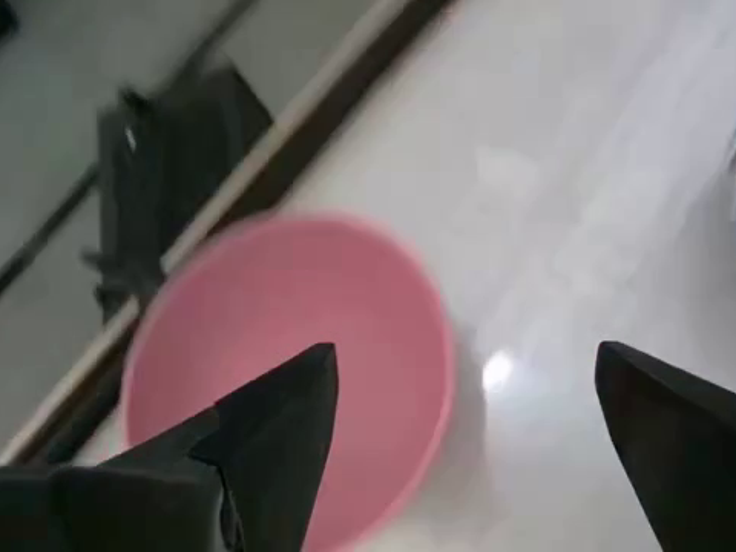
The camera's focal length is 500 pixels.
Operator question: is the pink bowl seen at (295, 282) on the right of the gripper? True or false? false
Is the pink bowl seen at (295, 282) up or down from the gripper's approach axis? down
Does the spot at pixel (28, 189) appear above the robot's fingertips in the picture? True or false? true
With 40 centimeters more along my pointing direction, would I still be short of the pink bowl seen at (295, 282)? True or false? false
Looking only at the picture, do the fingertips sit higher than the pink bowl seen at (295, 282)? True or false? false
